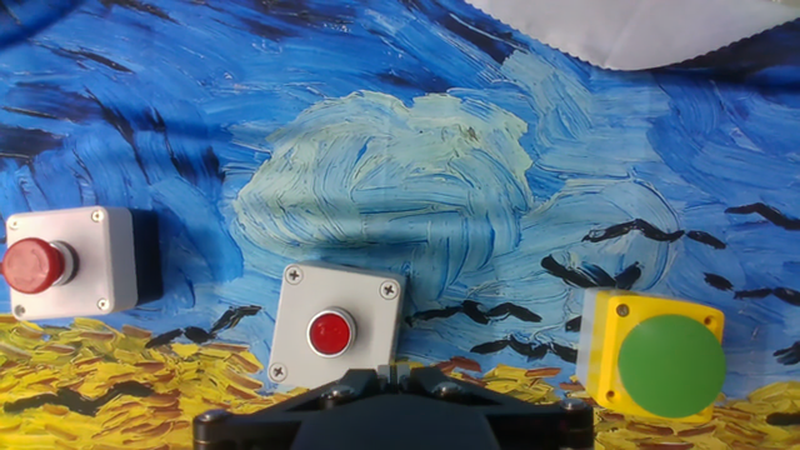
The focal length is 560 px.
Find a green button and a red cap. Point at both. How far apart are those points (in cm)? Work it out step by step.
Green button: at (670, 350), depth ≈ 32.8 cm
Red cap: at (31, 266), depth ≈ 34.2 cm
Offset across the image ≈ 38.2 cm
Depth offset = 34.2 − 32.8 = 1.4 cm
Distance = √(offset across the image² + depth offset²) = √(38.2² + 1.4²) = 38.2 cm
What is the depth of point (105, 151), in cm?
43.8
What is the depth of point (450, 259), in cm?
41.9
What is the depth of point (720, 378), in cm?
32.7
